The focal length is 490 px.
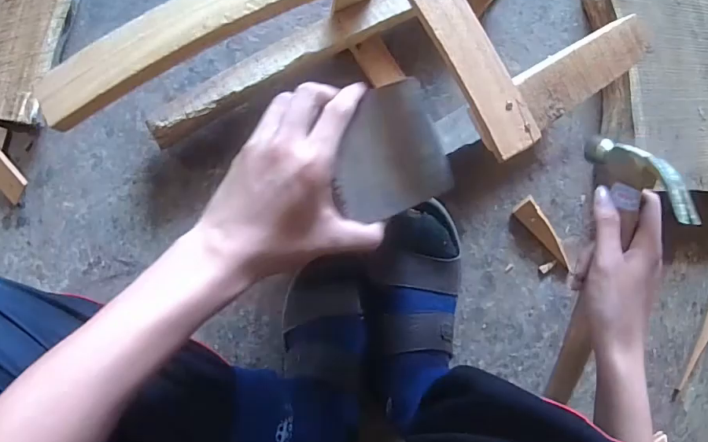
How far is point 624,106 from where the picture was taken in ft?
1.855

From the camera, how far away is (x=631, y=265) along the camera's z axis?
1.104 ft

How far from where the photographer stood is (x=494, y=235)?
0.586 meters

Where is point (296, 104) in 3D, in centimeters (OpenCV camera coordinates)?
(-3.8, -7.8, 31.7)

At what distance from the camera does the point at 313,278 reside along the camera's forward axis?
0.540 m

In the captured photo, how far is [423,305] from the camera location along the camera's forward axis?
1.601 ft

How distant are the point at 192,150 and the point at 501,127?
0.349 meters

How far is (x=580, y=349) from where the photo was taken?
0.403 m

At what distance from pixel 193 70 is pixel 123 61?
0.826ft

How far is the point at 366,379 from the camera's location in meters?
0.503

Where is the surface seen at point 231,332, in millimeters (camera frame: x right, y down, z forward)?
(-144, 130, 546)

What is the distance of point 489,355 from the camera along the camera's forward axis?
59.0 centimetres

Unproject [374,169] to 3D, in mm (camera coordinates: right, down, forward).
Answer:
(15, -39, 361)

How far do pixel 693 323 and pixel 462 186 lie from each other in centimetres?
47.6

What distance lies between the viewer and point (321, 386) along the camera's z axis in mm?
470

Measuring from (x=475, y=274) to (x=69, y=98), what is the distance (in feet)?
1.575

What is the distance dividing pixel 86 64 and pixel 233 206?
0.149 metres
